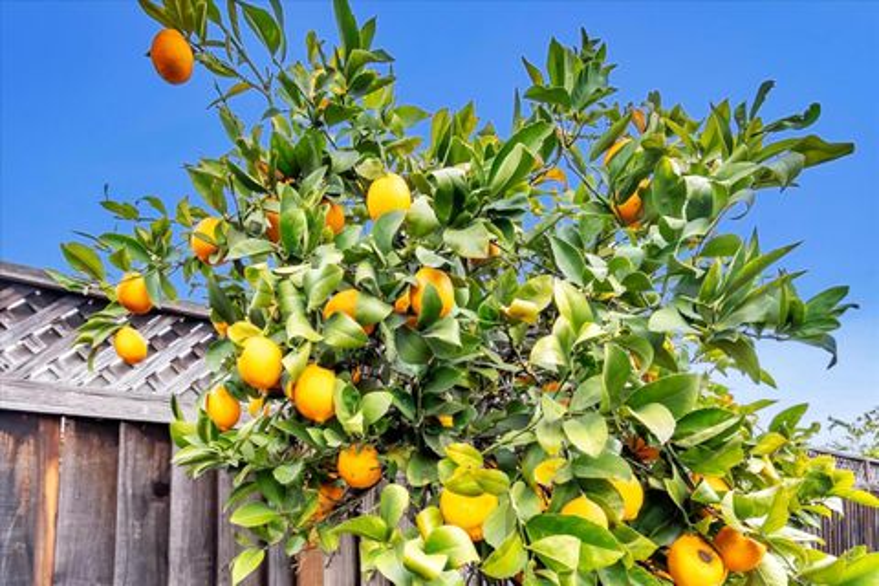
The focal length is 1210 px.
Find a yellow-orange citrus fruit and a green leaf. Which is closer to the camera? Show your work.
Yellow-orange citrus fruit: pixel (314, 394), depth ~ 147.8 cm
Green leaf: pixel (585, 533), depth ~ 128.7 cm
Depths: 128.7 < 147.8
Answer: green leaf
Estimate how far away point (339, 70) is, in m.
1.658
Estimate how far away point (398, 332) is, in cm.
148.7
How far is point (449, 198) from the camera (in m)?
1.434
